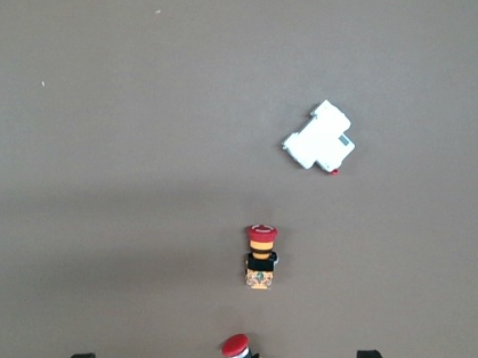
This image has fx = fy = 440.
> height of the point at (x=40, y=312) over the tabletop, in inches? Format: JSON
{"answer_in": 0.0}
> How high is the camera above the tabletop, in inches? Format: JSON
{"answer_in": 22.3}
